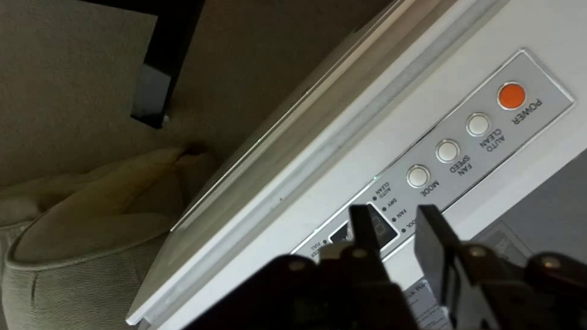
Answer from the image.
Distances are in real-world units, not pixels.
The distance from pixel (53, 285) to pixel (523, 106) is 52.3 cm.
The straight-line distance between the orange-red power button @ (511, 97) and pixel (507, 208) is 7.3 cm.
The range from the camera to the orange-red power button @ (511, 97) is 27.1 cm.
